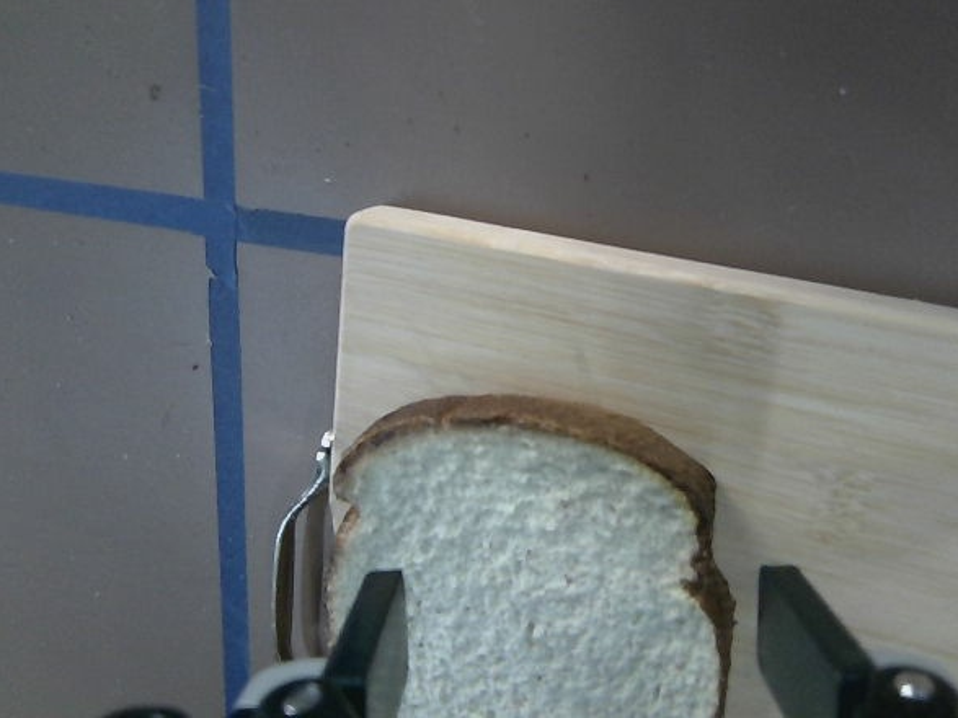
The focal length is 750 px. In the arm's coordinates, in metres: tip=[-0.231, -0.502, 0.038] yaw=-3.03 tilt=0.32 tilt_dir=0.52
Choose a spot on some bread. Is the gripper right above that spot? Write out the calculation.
Bread: at (542, 522)
Going straight down, the gripper lands at: (591, 574)
Offset right in the image ≈ -0.011 m
Offset up in the image ≈ 0.011 m
Image right, in the arm's axes = (cos(yaw), sin(yaw)) = (cos(-3.03), sin(-3.03)) = (-0.994, -0.111)
Image up, in the arm's axes = (-sin(yaw), cos(yaw)) = (0.111, -0.994)
Move = offset right · image right + offset up · image up = -0.011 · (-0.994, -0.111) + 0.011 · (0.111, -0.994) = (0.012, -0.010) m
New position = tip + move = (-0.231, -0.502) + (0.012, -0.010) = (-0.219, -0.512) m
Length of the move = √(0.012² + (-0.010)²) = 0.016 m
Lined up (within 0.02 m)? 0.016 < 0.02, so yes
